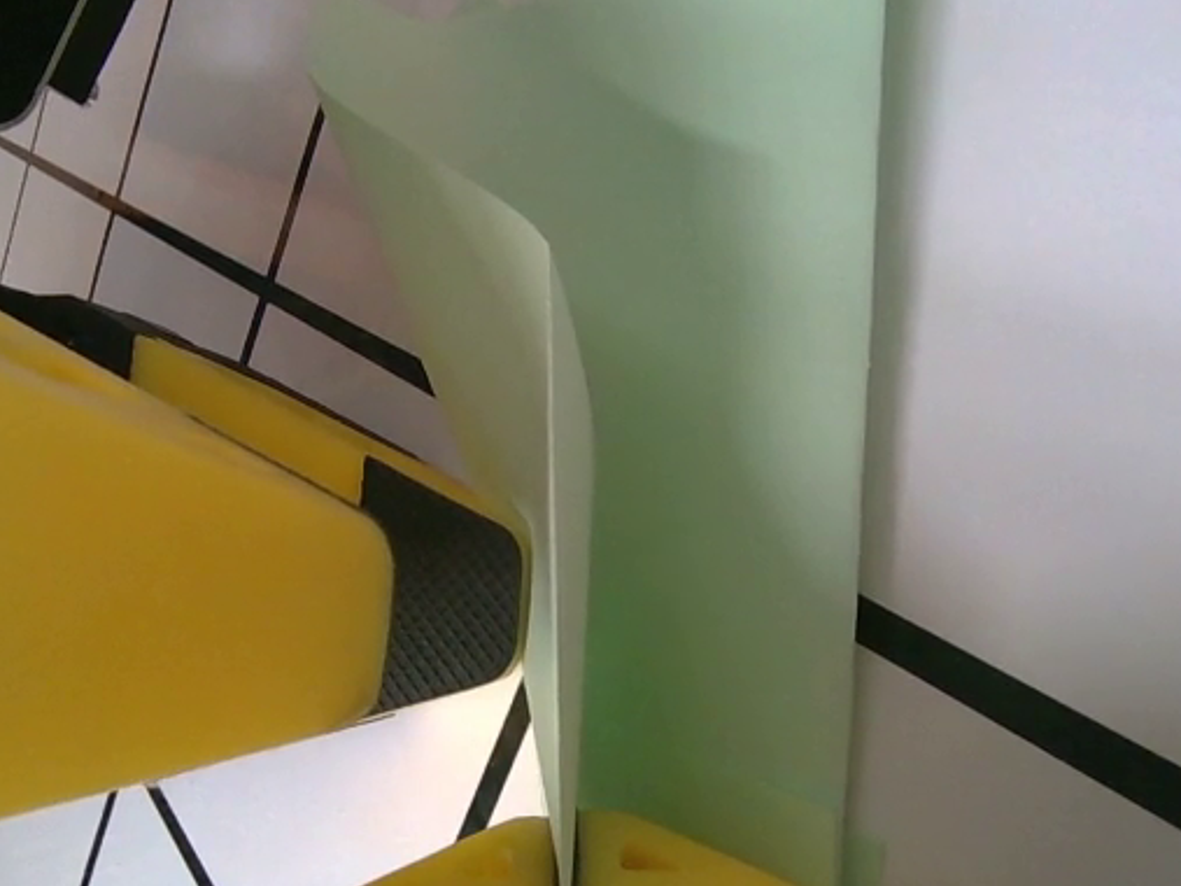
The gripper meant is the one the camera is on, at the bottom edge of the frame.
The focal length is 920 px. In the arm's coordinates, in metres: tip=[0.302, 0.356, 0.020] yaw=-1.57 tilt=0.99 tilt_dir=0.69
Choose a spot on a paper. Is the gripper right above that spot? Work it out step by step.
Paper: pixel (667, 115)
Going straight down, the gripper lands at: (629, 859)
Gap right in the picture ≈ 0.014 m
Gap up in the picture ≈ 0.083 m
Picture right, in the arm's axes = (cos(yaw), sin(yaw)) = (cos(-1.57), sin(-1.57)) = (0.001, -1.000)
Picture up, in the arm's axes = (-sin(yaw), cos(yaw)) = (1.000, 0.001)
Move = gap right × picture right + gap up × picture up = 0.014 × (0.001, -1.000) + 0.083 × (1.000, 0.001) = (0.083, -0.014) m
Goal = tip + move = (0.302, 0.356) + (0.083, -0.014) = (0.385, 0.342) m
Distance to move = √(0.083² + (-0.014)²) = 0.084 m
Lined up (within 0.02 m)? 0.084 ≥ 0.02, so no
